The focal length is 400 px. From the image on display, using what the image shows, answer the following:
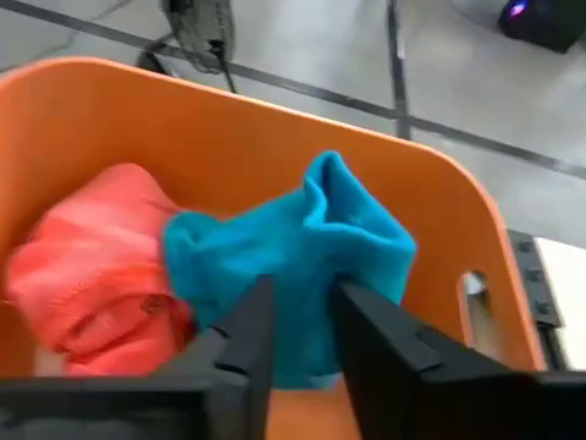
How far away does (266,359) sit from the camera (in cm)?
7.7

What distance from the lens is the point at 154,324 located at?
14.7 cm

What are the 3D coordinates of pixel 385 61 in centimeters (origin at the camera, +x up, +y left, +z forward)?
(80.2, -46.5, 203.0)

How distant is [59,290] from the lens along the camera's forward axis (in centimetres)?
13.5

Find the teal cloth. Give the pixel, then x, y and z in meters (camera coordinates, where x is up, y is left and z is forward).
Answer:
[294,275], at (-0.014, 0.000, 0.103)

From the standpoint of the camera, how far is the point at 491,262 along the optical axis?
6.31 inches

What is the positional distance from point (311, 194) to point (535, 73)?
2.834 m

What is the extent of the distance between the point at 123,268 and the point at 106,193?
4.0cm

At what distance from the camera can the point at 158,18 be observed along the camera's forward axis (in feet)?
5.489

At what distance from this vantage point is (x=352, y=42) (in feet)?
6.728

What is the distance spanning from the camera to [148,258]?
0.480 ft

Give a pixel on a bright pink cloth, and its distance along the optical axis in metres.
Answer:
[90, 287], 0.138 metres

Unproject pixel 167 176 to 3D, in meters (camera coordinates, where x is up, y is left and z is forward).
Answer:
(0.021, 0.060, 0.188)

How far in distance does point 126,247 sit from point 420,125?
5.989 ft

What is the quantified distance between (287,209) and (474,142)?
194.9cm

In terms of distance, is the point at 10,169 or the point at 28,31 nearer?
the point at 10,169

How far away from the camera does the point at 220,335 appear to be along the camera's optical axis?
6.8 cm

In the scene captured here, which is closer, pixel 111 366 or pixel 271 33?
pixel 111 366

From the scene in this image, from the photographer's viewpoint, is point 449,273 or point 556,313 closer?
point 449,273
